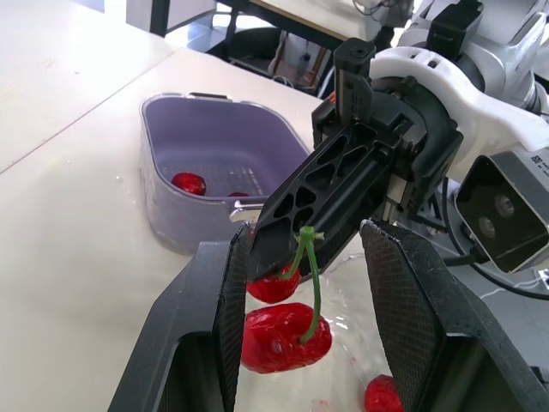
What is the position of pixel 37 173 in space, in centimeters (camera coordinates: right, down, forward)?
(-21.2, -2.8, 29.6)

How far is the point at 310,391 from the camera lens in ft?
0.762

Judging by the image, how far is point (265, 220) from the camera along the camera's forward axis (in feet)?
0.382

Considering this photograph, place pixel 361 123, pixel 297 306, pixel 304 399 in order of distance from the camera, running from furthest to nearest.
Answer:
pixel 304 399 > pixel 361 123 > pixel 297 306

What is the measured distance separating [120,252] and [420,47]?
245 millimetres

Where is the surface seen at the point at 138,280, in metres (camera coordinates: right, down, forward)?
(-0.103, 0.056, 0.252)

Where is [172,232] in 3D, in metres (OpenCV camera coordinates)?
(-0.080, 0.021, 0.262)

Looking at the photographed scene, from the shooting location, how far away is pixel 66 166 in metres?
0.313

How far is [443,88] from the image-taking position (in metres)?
0.132

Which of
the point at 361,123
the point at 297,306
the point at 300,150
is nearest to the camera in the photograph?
the point at 297,306

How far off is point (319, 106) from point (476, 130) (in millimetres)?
65

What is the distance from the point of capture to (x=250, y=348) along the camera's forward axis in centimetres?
10.4

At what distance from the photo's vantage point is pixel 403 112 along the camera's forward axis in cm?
13.0

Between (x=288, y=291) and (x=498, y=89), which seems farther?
(x=498, y=89)

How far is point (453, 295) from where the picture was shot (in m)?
0.061

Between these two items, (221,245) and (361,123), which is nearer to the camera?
(221,245)

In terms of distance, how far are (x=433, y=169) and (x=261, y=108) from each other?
266 millimetres

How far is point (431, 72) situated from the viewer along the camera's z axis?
132 mm

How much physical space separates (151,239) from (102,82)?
273mm

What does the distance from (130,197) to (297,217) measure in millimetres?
240

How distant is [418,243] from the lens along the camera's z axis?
0.246ft

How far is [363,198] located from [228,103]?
26.5 cm

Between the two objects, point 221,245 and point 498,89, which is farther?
point 498,89
